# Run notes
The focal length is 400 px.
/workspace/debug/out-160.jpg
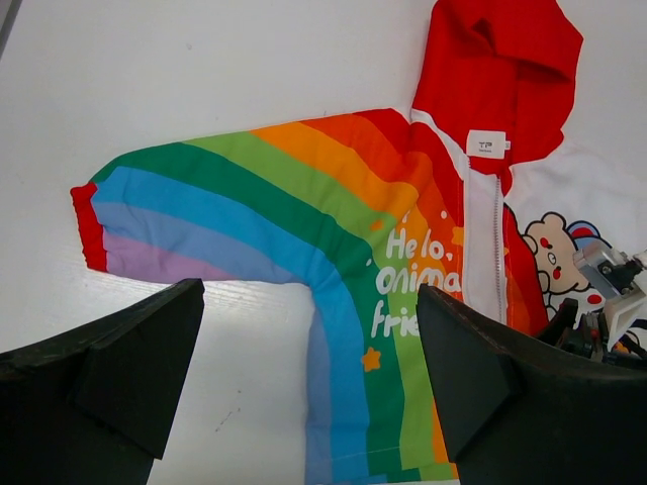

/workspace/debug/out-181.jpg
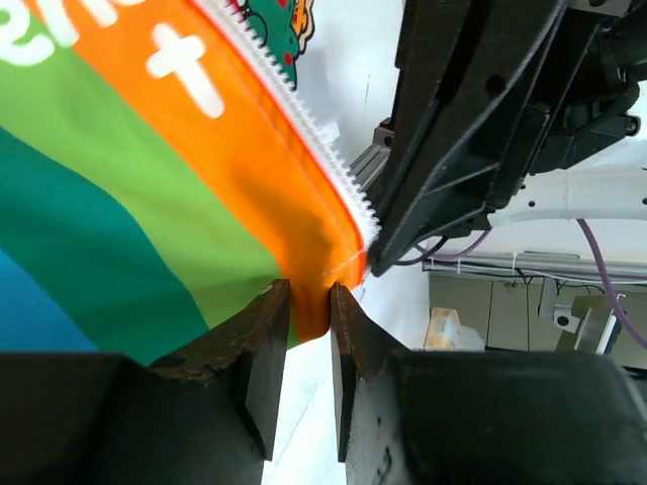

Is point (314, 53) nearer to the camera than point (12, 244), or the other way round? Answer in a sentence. In the depth comparison of point (12, 244) and point (314, 53), the closer one is point (12, 244).
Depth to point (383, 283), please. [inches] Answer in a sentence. Looking through the camera, point (383, 283) is about 24.3 inches away.
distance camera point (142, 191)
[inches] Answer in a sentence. From the lens, point (142, 191) is about 5.0 inches away.
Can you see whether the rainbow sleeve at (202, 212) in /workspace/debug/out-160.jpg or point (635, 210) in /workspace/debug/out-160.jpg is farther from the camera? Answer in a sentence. For the rainbow sleeve at (202, 212) in /workspace/debug/out-160.jpg versus point (635, 210) in /workspace/debug/out-160.jpg, the deeper object is point (635, 210) in /workspace/debug/out-160.jpg.
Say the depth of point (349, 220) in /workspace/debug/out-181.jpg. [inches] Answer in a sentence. By my estimate, point (349, 220) in /workspace/debug/out-181.jpg is 5.5 inches from the camera.
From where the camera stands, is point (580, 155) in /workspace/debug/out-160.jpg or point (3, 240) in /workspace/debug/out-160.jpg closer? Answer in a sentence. Comparing point (580, 155) in /workspace/debug/out-160.jpg and point (3, 240) in /workspace/debug/out-160.jpg, the smaller distance from the camera belongs to point (3, 240) in /workspace/debug/out-160.jpg.
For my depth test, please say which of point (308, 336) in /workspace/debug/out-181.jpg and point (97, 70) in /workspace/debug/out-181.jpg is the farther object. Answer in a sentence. For point (308, 336) in /workspace/debug/out-181.jpg versus point (97, 70) in /workspace/debug/out-181.jpg, the deeper object is point (308, 336) in /workspace/debug/out-181.jpg.
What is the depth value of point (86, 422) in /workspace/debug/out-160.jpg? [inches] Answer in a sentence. By my estimate, point (86, 422) in /workspace/debug/out-160.jpg is 3.1 inches from the camera.
